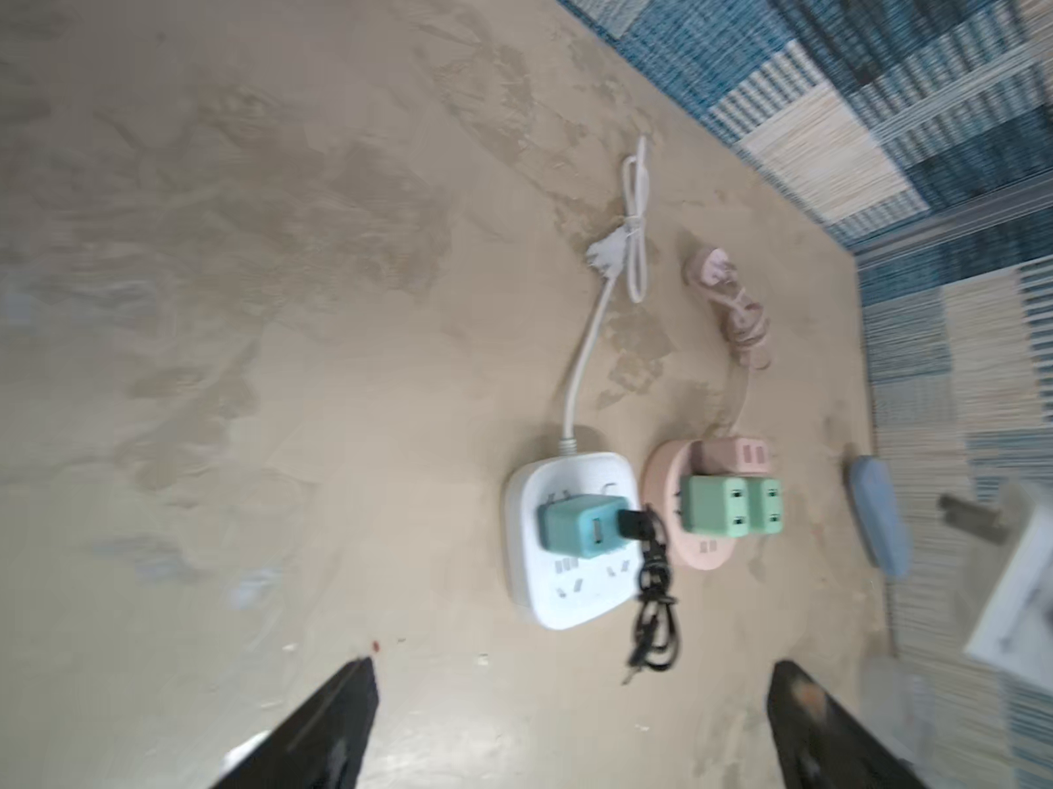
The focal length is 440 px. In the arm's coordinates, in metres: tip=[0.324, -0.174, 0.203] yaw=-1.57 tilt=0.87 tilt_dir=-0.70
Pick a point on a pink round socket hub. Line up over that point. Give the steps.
Pink round socket hub: pixel (701, 551)
Where the gripper would land: (356, 528)
Gap right in the picture: about 0.253 m
Gap up in the picture: about -0.036 m
Picture right, in the arm's axes = (cos(yaw), sin(yaw)) = (cos(-1.57), sin(-1.57)) = (0.001, -1.000)
Picture up, in the arm's axes = (-sin(yaw), cos(yaw)) = (1.000, 0.001)
Move = gap right * picture right + gap up * picture up = 0.253 * (0.001, -1.000) + (-0.036) * (1.000, 0.001) = (-0.036, -0.253) m
Target = tip + move = (0.324, -0.174) + (-0.036, -0.253) = (0.288, -0.427) m
Length of the move = sqrt((-0.036)^2 + (-0.253)^2) = 0.256 m
Lined up to begin with (within 0.02 m)? 0.256 >= 0.02, so no
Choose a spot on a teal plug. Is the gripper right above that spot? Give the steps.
Teal plug: pixel (578, 521)
Where the gripper would land: (356, 528)
Gap right in the picture: about 0.094 m
Gap up in the picture: about 0.003 m
Picture right, in the arm's axes = (cos(yaw), sin(yaw)) = (cos(-1.57), sin(-1.57)) = (0.001, -1.000)
Picture up, in the arm's axes = (-sin(yaw), cos(yaw)) = (1.000, 0.001)
Move = gap right * picture right + gap up * picture up = 0.094 * (0.001, -1.000) + 0.003 * (1.000, 0.001) = (0.003, -0.094) m
Target = tip + move = (0.324, -0.174) + (0.003, -0.094) = (0.327, -0.268) m
Length of the move = sqrt(0.003^2 + (-0.094)^2) = 0.094 m
Lined up (within 0.02 m)? 0.094 >= 0.02, so no
